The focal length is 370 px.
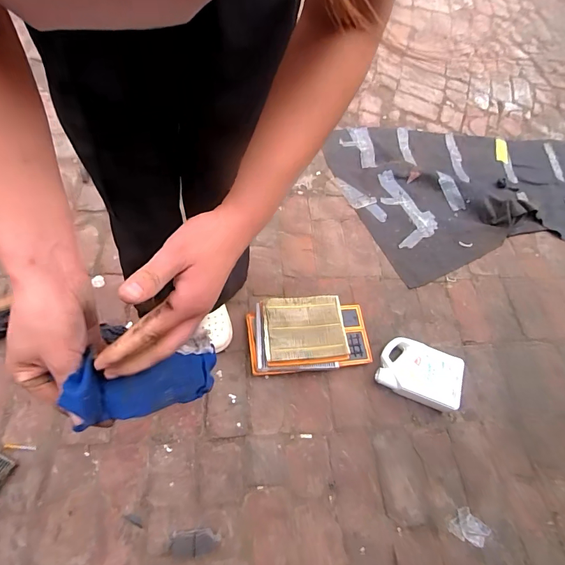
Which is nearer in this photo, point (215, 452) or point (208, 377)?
point (208, 377)

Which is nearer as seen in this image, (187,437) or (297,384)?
(187,437)

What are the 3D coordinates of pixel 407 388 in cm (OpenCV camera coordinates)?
(35.0, 29.8, 103.5)

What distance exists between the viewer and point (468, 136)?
1696 mm

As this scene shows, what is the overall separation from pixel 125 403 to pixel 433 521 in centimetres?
95.2

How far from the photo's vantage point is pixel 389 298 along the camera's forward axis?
4.068ft

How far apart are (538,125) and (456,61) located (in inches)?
21.06

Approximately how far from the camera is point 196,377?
34.9 centimetres

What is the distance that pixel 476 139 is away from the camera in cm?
169.9

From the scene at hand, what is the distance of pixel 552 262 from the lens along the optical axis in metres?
1.371

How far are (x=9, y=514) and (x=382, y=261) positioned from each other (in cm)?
123.5

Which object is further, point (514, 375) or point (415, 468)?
point (514, 375)

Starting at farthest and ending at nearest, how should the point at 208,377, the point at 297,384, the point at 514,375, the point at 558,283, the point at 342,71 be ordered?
the point at 558,283 > the point at 514,375 > the point at 297,384 > the point at 208,377 > the point at 342,71

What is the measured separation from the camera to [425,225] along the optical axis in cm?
139.3

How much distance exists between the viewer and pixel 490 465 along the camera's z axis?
3.353ft

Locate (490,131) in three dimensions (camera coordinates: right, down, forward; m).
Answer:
(0.967, -0.704, 1.714)

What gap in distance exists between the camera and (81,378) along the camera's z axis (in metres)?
0.289

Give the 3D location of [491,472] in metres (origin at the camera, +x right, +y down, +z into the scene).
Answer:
(0.573, 0.520, 1.015)

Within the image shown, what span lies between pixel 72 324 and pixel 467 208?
1504 mm

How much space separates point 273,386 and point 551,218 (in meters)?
1.321

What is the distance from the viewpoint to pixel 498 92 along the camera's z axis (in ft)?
6.000

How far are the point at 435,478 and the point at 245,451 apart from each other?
0.517 m

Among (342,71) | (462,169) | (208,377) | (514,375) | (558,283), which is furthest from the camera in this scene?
(462,169)
